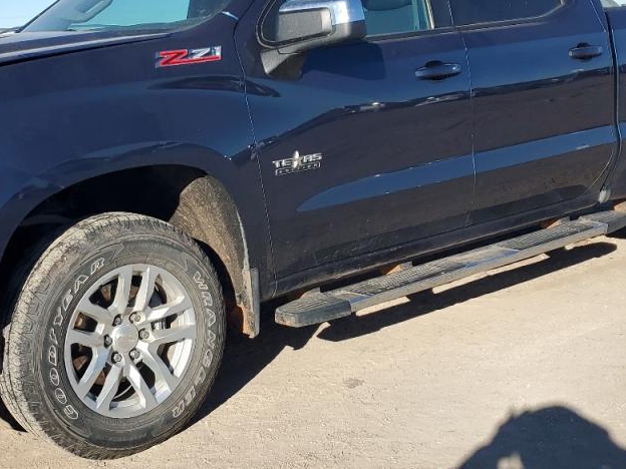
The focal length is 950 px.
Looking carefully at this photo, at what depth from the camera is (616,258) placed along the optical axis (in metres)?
5.96

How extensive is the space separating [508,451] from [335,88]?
155 cm

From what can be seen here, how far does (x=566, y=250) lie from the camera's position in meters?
6.23

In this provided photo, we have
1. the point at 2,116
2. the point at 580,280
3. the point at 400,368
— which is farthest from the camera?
the point at 580,280

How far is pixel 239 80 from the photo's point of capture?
361 centimetres

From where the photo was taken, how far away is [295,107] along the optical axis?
3.75m

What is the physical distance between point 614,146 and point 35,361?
11.1 feet

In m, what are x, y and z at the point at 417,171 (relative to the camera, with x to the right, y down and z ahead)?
(0.46, -0.28, 4.21)

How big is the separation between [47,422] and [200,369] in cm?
61

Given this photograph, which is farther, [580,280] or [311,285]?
[580,280]

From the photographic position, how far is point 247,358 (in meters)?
4.43

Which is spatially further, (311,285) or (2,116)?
(311,285)

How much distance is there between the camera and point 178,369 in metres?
3.48

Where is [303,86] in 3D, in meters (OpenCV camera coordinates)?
(-0.04, -0.59, 3.78)

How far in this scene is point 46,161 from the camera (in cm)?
308

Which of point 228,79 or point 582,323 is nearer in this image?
point 228,79

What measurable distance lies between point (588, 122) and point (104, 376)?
2.92 m

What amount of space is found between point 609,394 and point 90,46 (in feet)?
7.91

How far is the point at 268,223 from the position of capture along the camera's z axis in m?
3.72

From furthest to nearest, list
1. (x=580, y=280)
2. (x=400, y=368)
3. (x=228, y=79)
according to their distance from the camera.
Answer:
(x=580, y=280) → (x=400, y=368) → (x=228, y=79)

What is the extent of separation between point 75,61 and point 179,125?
17.1 inches

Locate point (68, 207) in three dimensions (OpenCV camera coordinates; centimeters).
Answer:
(-92, -10, 352)

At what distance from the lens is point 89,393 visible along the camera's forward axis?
3.30 m
